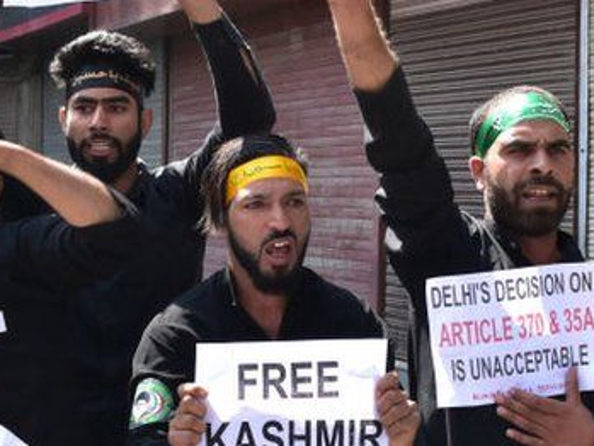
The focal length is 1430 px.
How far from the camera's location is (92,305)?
3.50 metres

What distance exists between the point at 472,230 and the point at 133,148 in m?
1.17

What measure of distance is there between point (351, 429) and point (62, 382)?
2.28 feet

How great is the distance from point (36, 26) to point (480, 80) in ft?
28.3

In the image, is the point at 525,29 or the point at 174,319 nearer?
the point at 174,319

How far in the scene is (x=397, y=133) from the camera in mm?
2891

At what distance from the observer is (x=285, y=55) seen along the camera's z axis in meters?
12.6

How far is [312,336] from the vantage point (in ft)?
10.0

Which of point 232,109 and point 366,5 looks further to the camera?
point 232,109

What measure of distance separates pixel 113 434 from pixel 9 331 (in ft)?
1.10

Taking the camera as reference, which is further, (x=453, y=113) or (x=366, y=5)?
(x=453, y=113)

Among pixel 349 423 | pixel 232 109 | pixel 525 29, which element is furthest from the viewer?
pixel 525 29

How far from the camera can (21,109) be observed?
64.4ft

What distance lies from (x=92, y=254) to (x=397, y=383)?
69cm

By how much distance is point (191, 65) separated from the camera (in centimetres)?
1431

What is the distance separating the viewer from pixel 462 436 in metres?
2.85

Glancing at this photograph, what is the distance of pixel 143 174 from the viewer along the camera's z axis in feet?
12.8

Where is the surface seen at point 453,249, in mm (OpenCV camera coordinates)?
(324, 55, 2972)

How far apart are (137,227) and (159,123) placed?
39.8 feet

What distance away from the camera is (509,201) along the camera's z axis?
9.71 feet

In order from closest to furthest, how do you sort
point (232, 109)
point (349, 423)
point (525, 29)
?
point (349, 423) < point (232, 109) < point (525, 29)

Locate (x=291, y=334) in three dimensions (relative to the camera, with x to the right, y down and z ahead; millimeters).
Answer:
(-11, 237, 3055)

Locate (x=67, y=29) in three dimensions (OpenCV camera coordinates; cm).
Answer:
(-276, -232, 1722)
